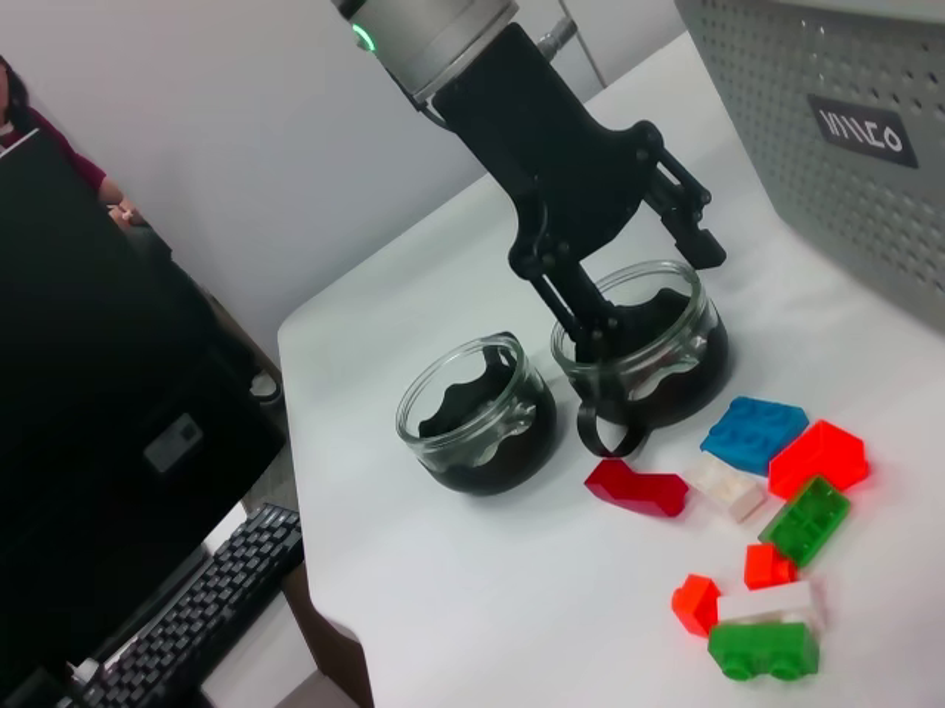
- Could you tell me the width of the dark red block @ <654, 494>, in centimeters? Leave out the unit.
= 1.6
